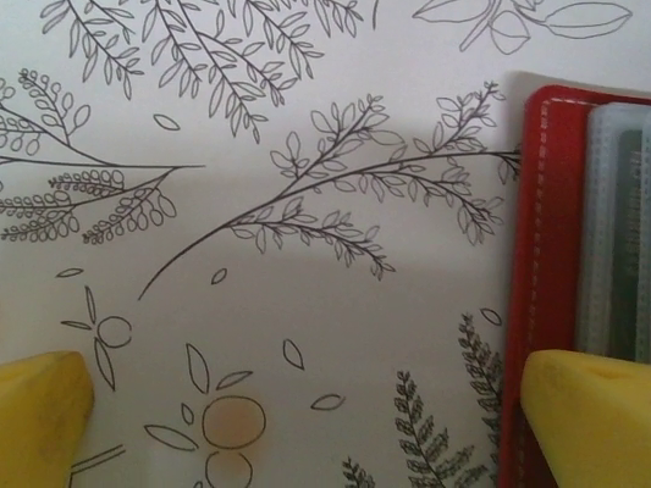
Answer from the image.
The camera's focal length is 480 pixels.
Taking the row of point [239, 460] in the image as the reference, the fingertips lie above it.
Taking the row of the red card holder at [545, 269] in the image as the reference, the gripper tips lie below it.
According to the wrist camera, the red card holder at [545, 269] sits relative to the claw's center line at 0.016 metres up.
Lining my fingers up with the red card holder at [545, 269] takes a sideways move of 0.045 metres right.
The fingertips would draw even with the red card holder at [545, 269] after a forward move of 0.011 metres.
